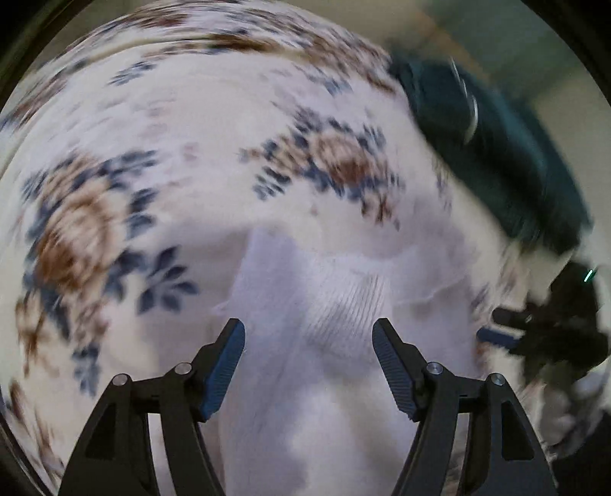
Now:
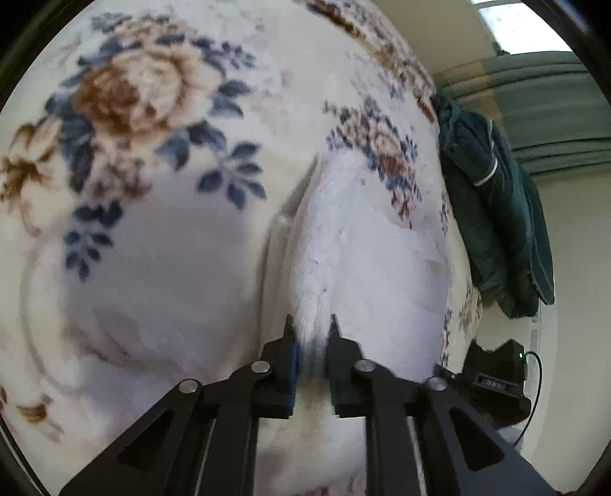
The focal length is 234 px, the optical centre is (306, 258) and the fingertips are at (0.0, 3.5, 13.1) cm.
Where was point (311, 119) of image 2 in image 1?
[228, 179]
